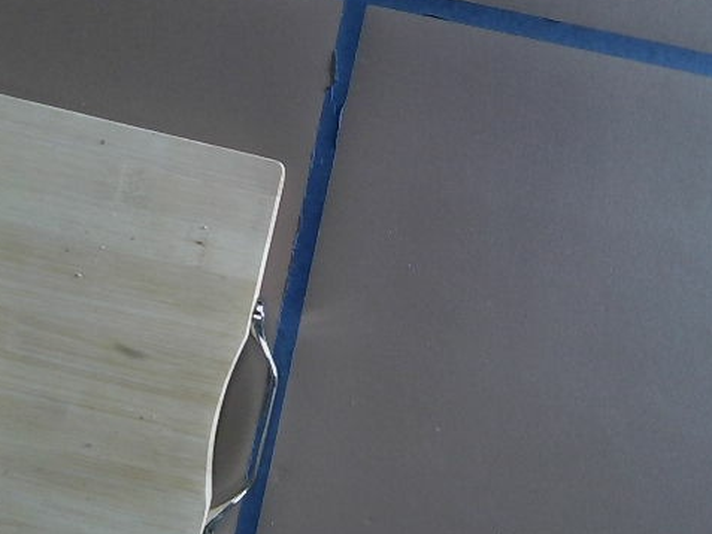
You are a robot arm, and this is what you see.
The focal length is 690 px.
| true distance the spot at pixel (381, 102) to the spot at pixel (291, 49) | 4.8 cm |
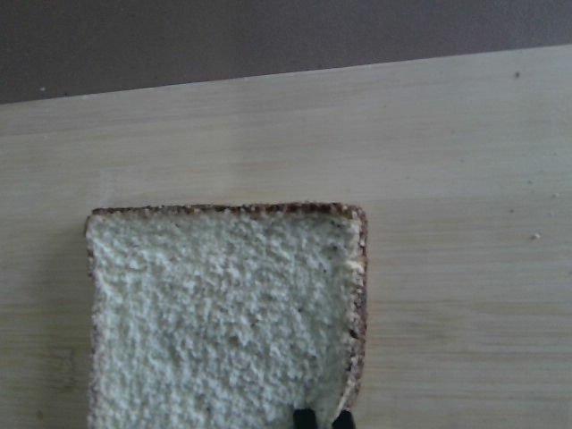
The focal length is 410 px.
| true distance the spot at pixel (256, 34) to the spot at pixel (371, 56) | 5.2 cm |
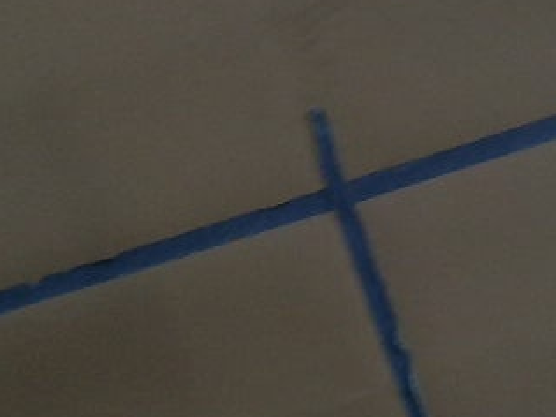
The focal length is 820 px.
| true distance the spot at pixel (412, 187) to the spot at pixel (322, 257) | 4.8 cm |
